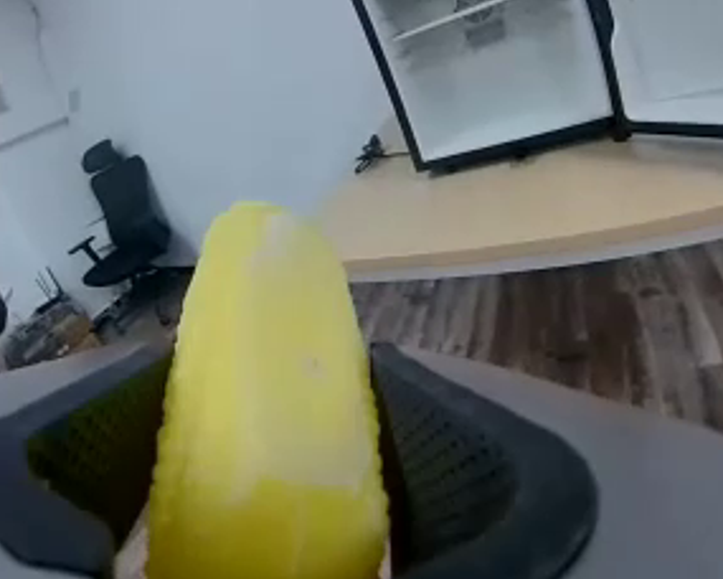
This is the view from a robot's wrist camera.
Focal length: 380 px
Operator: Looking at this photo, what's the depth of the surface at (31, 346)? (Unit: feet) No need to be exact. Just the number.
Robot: 6
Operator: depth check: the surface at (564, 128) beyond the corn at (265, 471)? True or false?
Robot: true
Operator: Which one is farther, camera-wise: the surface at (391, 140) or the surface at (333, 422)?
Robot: surface at (391, 140)
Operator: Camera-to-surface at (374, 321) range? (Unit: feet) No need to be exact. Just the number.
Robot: 6
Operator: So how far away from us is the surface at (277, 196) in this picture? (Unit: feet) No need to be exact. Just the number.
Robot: 6
